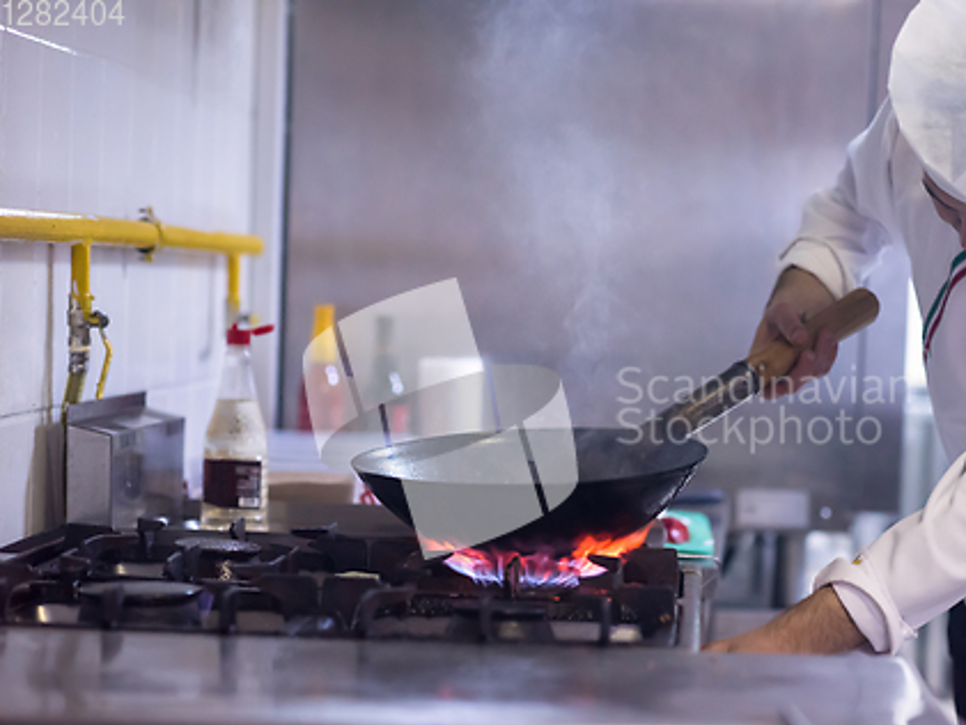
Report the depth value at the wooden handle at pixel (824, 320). 1.643 metres
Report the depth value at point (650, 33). 2.031 metres
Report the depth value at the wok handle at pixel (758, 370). 1.605 metres
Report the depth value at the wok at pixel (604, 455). 1.585 metres
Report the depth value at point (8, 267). 1.414 metres
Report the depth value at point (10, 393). 1.426 metres
